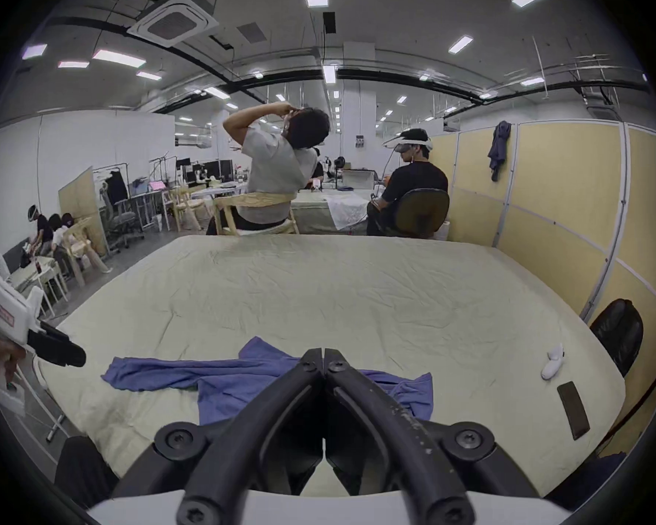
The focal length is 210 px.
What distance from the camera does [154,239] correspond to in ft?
8.57

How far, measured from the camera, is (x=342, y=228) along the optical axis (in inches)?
81.57

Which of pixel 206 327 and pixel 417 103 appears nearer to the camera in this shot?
pixel 206 327

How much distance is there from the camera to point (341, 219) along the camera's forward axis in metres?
2.02

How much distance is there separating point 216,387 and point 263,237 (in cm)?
85.8

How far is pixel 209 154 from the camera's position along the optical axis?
22.850ft

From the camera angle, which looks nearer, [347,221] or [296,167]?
[296,167]

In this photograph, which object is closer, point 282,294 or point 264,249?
point 282,294

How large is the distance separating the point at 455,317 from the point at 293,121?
108.6 centimetres

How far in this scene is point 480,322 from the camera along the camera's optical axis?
0.47m

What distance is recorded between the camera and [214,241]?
1.03 metres

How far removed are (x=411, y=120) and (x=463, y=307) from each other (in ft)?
29.12

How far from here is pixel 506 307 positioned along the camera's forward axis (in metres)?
0.51

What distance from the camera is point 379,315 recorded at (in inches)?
20.71

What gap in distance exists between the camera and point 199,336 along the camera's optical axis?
434 mm

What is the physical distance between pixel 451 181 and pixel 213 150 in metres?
8.71

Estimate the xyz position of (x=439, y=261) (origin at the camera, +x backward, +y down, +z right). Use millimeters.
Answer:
(-818, -4, 477)

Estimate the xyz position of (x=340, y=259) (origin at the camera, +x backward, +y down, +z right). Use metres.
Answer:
(-0.823, -0.010, 0.050)

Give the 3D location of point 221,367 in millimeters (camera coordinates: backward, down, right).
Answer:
(-362, 217, -220)

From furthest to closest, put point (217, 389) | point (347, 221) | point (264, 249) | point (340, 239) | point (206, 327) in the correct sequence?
point (347, 221) → point (340, 239) → point (264, 249) → point (206, 327) → point (217, 389)

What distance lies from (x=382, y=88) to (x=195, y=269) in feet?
27.46

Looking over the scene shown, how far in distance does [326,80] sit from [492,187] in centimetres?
522.0

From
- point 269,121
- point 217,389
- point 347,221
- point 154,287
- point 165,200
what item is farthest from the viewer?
point 269,121
